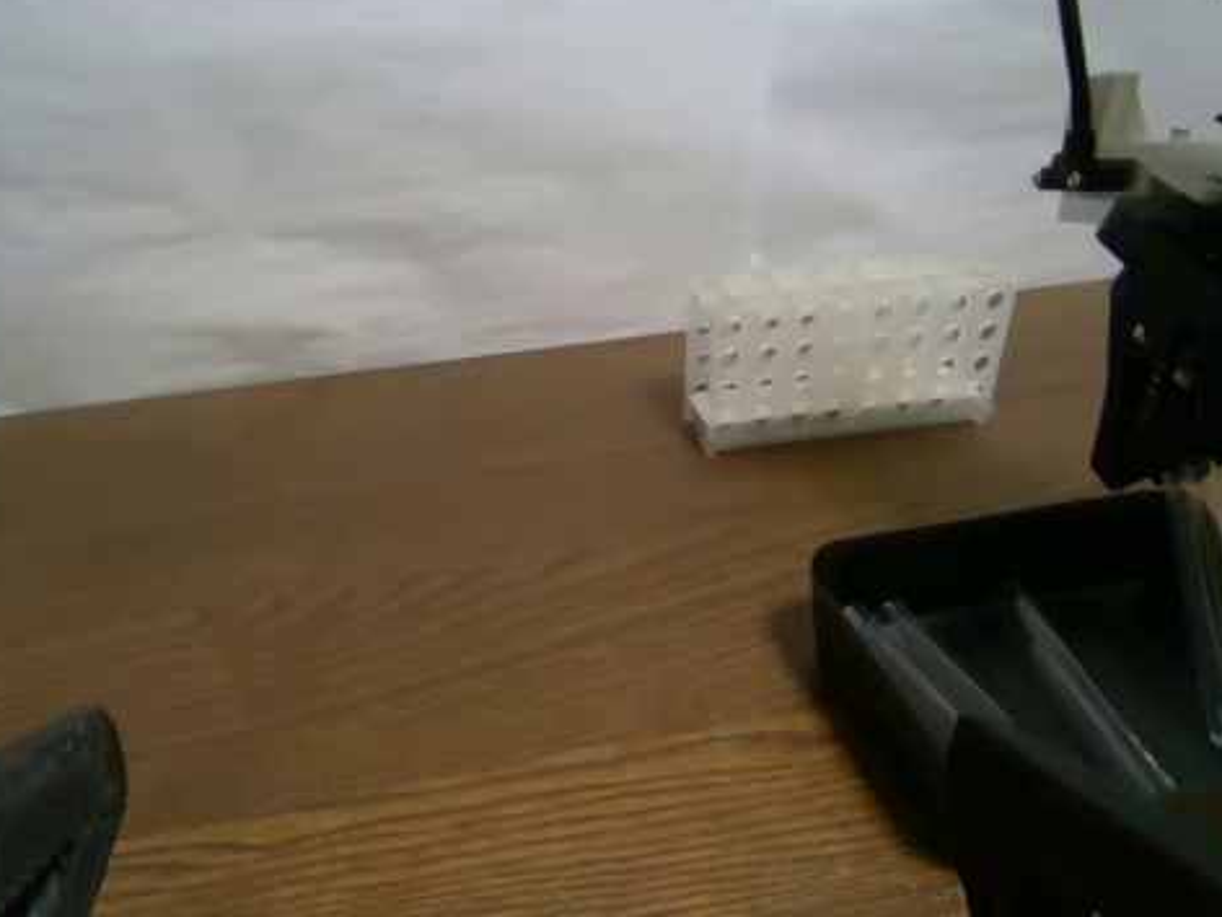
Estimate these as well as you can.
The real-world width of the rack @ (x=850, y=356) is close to ten centimetres.
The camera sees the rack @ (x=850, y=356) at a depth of forty-eight centimetres.
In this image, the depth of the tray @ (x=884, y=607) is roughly thirty-five centimetres.
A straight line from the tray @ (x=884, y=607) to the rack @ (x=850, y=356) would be eighteen centimetres long.
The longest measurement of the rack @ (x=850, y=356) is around nineteen centimetres.
